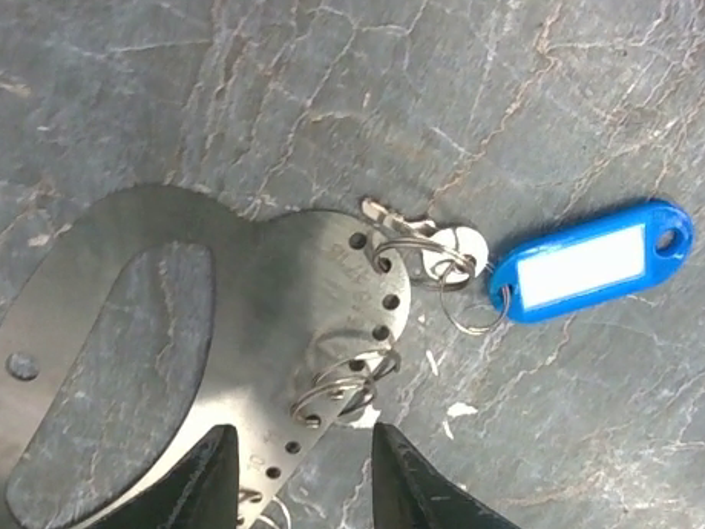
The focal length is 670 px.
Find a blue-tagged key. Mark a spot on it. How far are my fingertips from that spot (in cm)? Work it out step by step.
Where the fingertips would meet: pixel (302, 433), depth: about 14.9 cm
Blue-tagged key: pixel (613, 255), depth: about 15.4 cm
Ahead = object depth - fingertip depth = 15.4 - 14.9 = 0.5 cm
Right of the fingertips: about 7.2 cm
Down from the fingertips: about -4.1 cm
Distance = sqrt(ahead^2 + right^2 + down^2) = sqrt(0.5^2 + 7.2^2 + (-4.1)^2) = 8.3 cm
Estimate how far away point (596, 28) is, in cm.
13.3
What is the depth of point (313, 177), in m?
0.146
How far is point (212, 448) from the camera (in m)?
0.125
